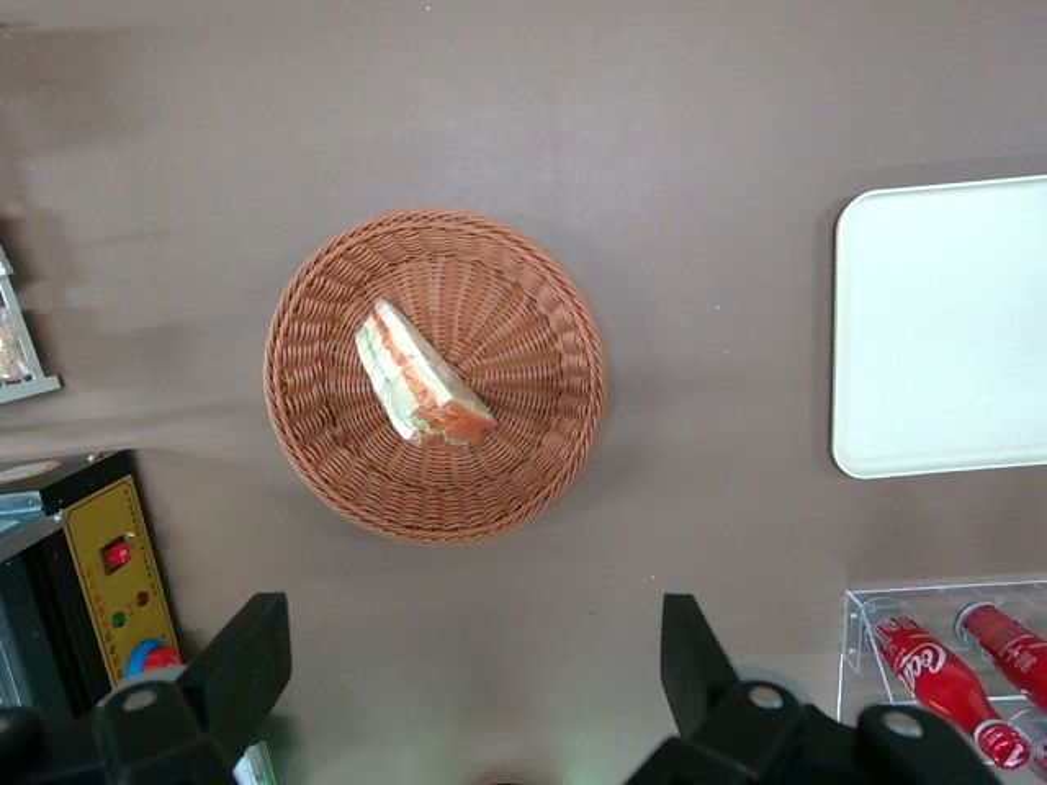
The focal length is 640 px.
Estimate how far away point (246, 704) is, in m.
0.125
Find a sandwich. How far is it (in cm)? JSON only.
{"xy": [419, 375], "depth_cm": 49.1}
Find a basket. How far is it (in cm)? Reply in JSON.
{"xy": [524, 458], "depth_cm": 59.8}
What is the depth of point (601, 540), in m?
0.634
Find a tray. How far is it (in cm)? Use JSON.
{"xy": [941, 326], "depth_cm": 58.0}
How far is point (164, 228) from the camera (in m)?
0.570
